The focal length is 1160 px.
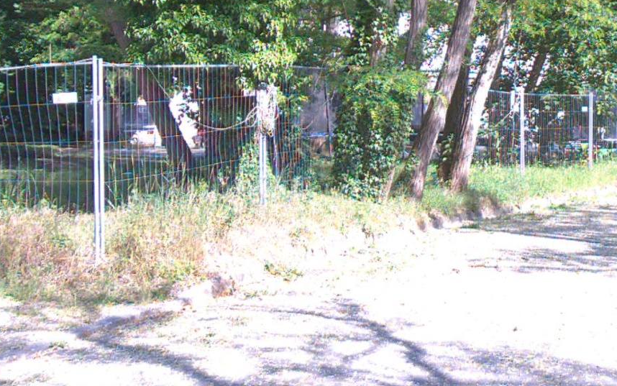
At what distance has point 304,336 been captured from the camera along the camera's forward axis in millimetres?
8310

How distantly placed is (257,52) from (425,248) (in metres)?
3.01

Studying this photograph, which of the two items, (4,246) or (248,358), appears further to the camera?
(4,246)

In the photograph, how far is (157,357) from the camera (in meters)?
7.75

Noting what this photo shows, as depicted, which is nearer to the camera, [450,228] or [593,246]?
[593,246]

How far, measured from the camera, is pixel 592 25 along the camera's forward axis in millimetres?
26319

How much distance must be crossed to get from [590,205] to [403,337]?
12.6 meters

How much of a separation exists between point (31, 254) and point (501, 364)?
513cm

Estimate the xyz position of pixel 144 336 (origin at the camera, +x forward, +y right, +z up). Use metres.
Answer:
(8.81, -1.22, -1.01)

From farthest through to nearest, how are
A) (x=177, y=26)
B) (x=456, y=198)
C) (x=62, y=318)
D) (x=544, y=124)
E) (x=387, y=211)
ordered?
(x=544, y=124) → (x=456, y=198) → (x=387, y=211) → (x=177, y=26) → (x=62, y=318)

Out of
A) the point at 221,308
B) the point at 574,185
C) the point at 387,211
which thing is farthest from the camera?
the point at 574,185

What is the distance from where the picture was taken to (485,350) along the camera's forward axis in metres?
7.87

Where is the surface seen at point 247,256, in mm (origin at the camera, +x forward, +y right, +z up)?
(11876, -609, -617)

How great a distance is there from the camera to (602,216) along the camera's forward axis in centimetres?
1811

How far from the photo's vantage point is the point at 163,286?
10408 mm

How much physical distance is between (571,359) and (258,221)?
6247 mm

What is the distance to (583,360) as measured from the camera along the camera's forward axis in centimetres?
747

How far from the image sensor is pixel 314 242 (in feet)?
43.8

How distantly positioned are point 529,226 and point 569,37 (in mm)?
11558

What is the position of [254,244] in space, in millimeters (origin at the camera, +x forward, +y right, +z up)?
(12192, -554, -513)

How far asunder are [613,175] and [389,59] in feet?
38.4

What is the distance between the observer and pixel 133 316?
374 inches

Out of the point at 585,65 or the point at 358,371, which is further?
the point at 585,65
